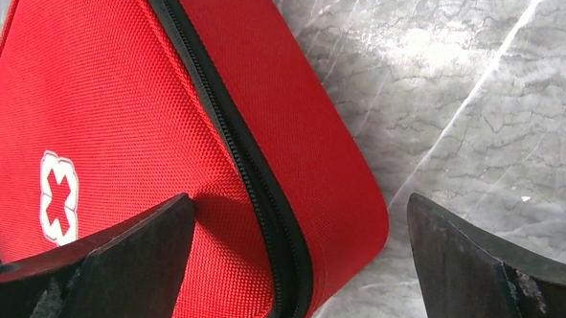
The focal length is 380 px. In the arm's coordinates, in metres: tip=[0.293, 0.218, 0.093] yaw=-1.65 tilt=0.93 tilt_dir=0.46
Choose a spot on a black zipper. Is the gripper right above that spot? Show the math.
Black zipper: at (282, 234)
Where the gripper would land: (300, 203)
Offset right in the picture ~ 0.002 m
Offset up in the picture ~ -0.009 m
Picture right, in the arm's axes = (cos(yaw), sin(yaw)) = (cos(-1.65), sin(-1.65)) = (-0.079, -0.997)
Picture up, in the arm's axes = (-sin(yaw), cos(yaw)) = (0.997, -0.079)
Move = offset right * picture right + offset up * picture up = 0.002 * (-0.079, -0.997) + (-0.009) * (0.997, -0.079) = (-0.009, -0.001) m
Target = tip + move = (0.293, 0.218) + (-0.009, -0.001) = (0.284, 0.217) m
Distance to move = sqrt((-0.009)**2 + (-0.001)**2) = 0.009 m
Lined up (within 0.02 m)? 0.009 < 0.02, so yes
